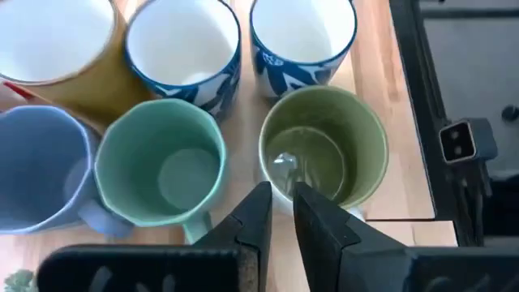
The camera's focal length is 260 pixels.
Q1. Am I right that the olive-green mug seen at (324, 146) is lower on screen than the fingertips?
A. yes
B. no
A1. B

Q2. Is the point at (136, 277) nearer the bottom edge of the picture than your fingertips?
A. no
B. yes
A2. B

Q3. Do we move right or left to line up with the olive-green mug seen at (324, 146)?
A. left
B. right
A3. B

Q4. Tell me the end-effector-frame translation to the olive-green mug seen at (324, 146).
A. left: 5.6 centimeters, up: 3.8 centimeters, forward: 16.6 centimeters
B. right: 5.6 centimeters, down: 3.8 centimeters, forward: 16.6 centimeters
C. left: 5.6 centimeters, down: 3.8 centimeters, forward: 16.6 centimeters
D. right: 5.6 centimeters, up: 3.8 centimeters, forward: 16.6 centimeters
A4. B

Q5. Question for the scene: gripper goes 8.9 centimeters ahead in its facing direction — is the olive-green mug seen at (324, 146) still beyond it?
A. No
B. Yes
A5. B

